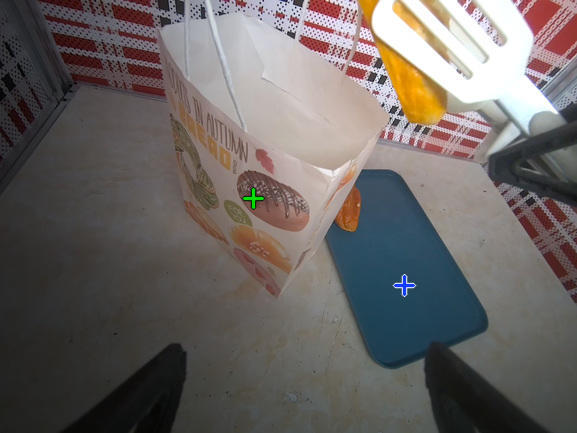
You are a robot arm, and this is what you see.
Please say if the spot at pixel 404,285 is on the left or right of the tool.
right
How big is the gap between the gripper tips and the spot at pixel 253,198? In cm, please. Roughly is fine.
16 cm
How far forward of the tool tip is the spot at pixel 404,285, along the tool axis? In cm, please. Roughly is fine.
29 cm
